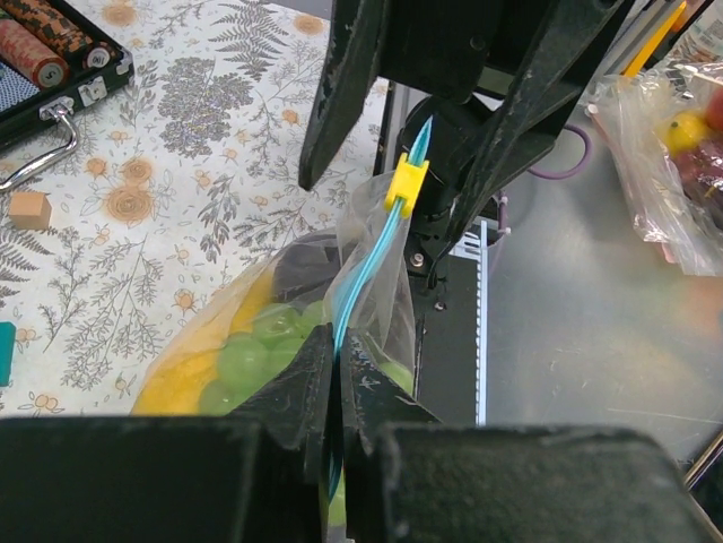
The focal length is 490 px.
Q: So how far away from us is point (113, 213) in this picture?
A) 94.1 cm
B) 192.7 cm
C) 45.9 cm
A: C) 45.9 cm
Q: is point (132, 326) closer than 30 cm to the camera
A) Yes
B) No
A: B) No
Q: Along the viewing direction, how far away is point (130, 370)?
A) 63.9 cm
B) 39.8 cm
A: B) 39.8 cm
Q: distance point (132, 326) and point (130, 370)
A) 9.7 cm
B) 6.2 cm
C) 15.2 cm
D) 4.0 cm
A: D) 4.0 cm
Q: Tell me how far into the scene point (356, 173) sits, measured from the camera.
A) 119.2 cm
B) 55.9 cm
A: B) 55.9 cm
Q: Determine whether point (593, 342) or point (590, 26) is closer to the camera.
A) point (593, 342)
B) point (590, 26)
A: B) point (590, 26)
